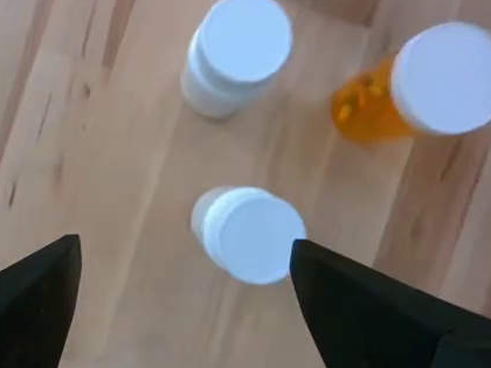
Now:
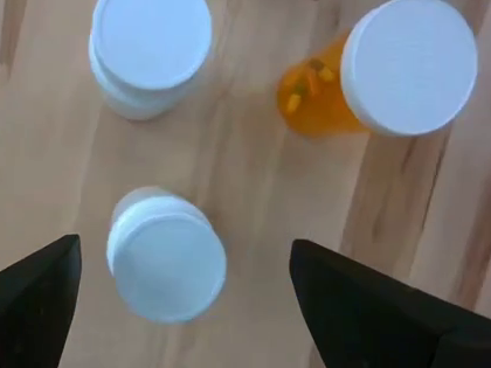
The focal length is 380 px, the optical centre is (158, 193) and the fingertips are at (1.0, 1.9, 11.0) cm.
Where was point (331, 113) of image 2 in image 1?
[377, 123]
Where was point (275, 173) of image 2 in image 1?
[324, 174]
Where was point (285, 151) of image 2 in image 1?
[335, 155]
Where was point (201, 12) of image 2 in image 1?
[283, 25]
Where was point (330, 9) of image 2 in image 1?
[381, 35]
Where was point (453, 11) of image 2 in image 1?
[488, 37]
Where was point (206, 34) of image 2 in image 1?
[284, 43]
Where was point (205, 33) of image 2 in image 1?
[283, 43]
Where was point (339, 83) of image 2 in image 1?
[388, 92]
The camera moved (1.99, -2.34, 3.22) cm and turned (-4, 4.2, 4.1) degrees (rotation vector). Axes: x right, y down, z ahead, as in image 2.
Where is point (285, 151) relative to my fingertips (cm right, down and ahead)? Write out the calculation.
Match in image 1: (335, 155)
Lens distortion: small
Corrected for the turn = (335, 155) rotated by (4, -4.2, -4.1) degrees = (300, 118)
Shift in y = 118 - 151 = -33 px
Pixels from centre = 118 - 193 = -75 px
Depth = (focal length * move down - pixels from centre * move ahead) / shift = (380 * (-2.34) - (-75) * 3.22) / (-33) = (-889.2 - (-241.5)) / (-33) = -647.7 / (-33) = 19.6 cm
Right of the camera = (x - centre x) * depth / focal length = (285 - 158) * 19.6 / 380 = 6.6 cm
Down from the camera = (y - centre y) * depth / focal length = (151 - 193) * 19.6 / 380 = -2.2 cm
Offset = (right, down, depth) - fingertips = (6.6, -2.2, 19.6) - (1.0, 1.9, 11.0) = (5.6, -4.1, 8.6) cm
Between the fingers? no
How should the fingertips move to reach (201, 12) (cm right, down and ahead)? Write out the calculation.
Match in image 1: (283, 25)
Lens distortion: small
Corrected for the turn = (283, 25) rotated by (4, -4.2, -4.1) degrees = (243, -12)
Shift in x = 243 - 201 = 42 px
Pixels from centre = 243 - 158 = 85 px
Depth = (focal length * move right - pixels from centre * move ahead) / shift = (380 * 1.99 - 85 * 3.22) / 42 = (756.2 - 273.7) / 42 = 482.5 / 42 = 11.5 cm
Right of the camera = (x - centre x) * depth / focal length = (201 - 158) * 11.5 / 380 = 1.3 cm
Down from the camera = (y - centre y) * depth / focal length = (12 - 193) * 11.5 / 380 = -5.5 cm
Offset = (right, down, depth) - fingertips = (1.3, -5.5, 11.5) - (1.0, 1.9, 11.0) = (0.3, -7.4, 0.5) cm
Between the fingers? no
